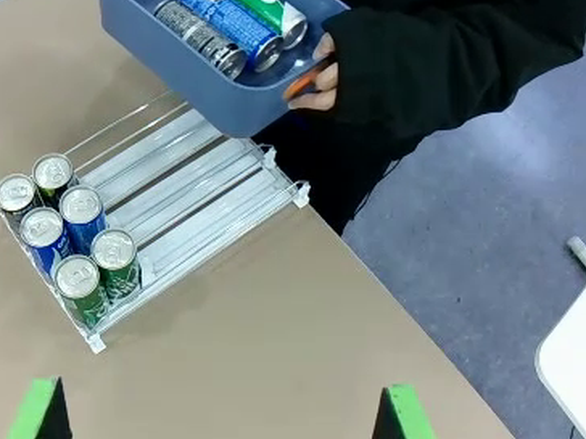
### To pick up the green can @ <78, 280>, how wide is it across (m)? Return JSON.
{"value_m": 0.046}

